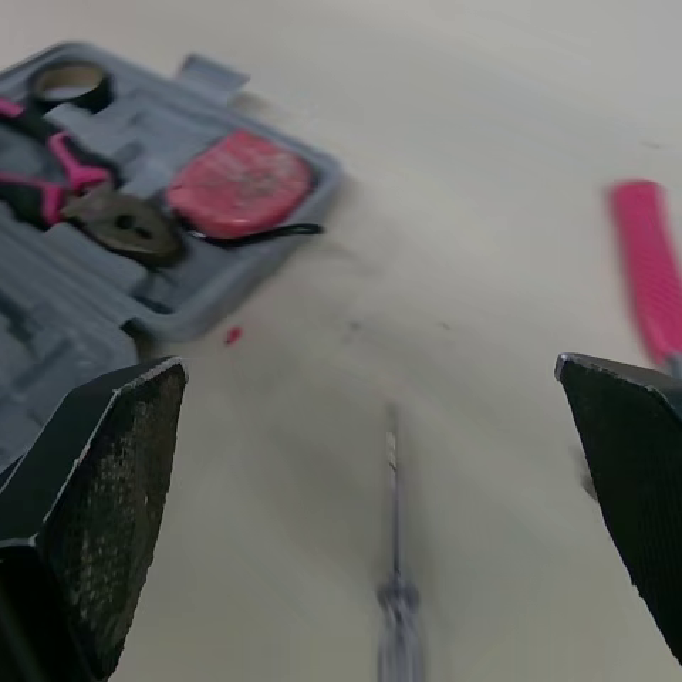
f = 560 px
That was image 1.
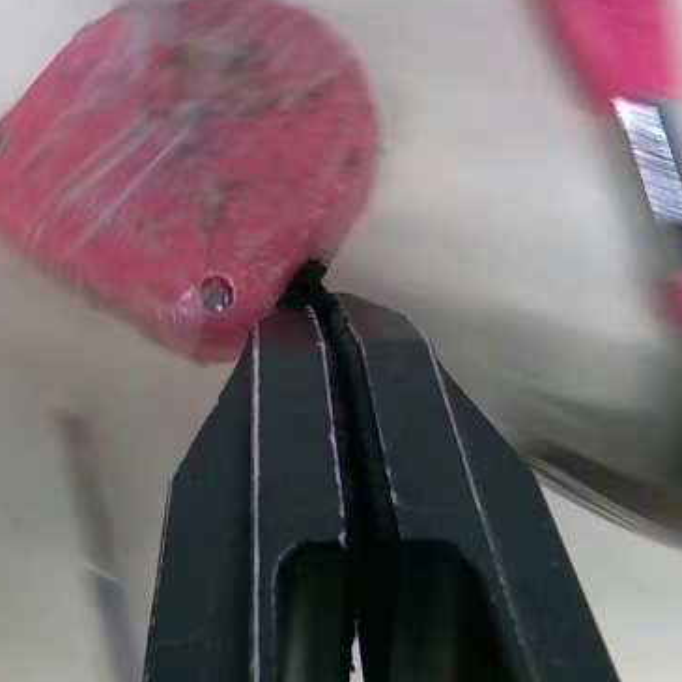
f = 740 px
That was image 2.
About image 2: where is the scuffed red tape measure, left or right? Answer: left
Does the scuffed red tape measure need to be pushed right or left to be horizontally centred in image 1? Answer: right
